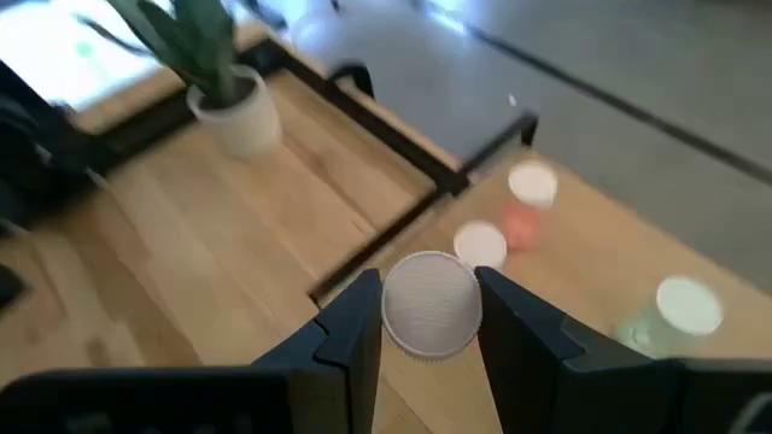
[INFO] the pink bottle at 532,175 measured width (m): 0.02
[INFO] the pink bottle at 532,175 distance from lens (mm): 216
